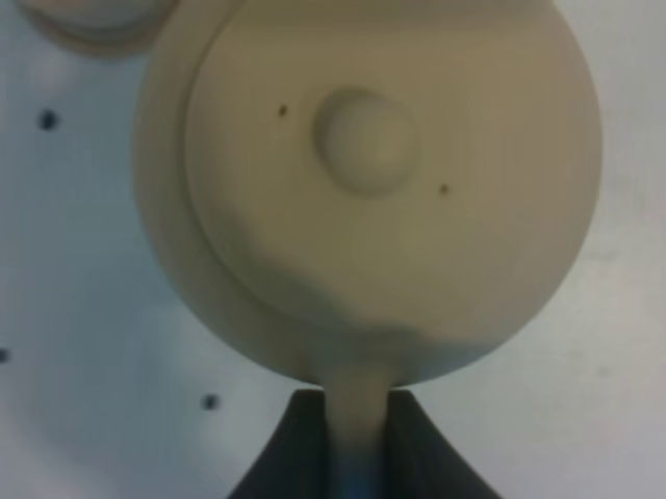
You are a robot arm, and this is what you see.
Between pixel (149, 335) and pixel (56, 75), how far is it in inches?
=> 4.1 in
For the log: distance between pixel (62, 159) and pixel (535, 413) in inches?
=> 8.1 in
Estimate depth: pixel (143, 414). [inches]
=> 10.1 in
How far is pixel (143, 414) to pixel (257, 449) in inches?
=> 1.9 in
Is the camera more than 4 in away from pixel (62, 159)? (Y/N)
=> Y
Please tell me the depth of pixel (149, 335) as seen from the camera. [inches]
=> 9.9 in
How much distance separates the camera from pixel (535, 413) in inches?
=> 9.8 in
